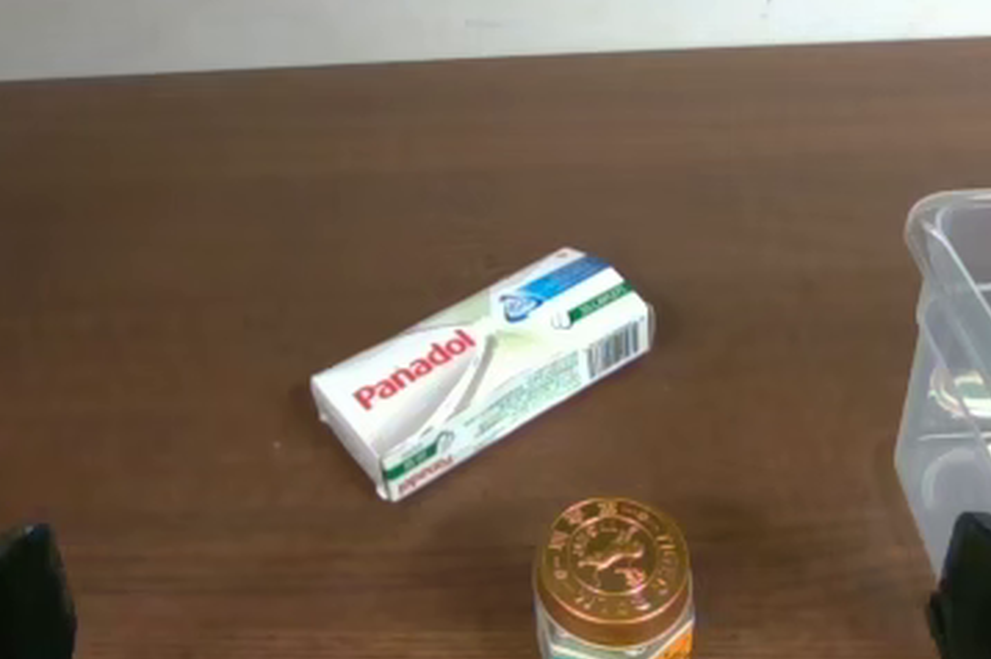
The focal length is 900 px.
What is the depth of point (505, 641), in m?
0.264
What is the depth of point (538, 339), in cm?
33.2
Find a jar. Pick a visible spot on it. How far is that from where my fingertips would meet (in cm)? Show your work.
Where the fingertips would meet: pixel (504, 567), depth ≈ 9.5 cm
Jar: pixel (610, 563), depth ≈ 22.4 cm
Forward = object depth − fingertip depth = 22.4 − 9.5 = 12.9 cm
Right of the fingertips ≈ 2.5 cm
Down from the fingertips ≈ 4.5 cm
Straight-line distance = √(forward² + right² + down²) = √(12.9² + 2.5² + 4.5²) = 13.9 cm
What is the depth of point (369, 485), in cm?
31.6
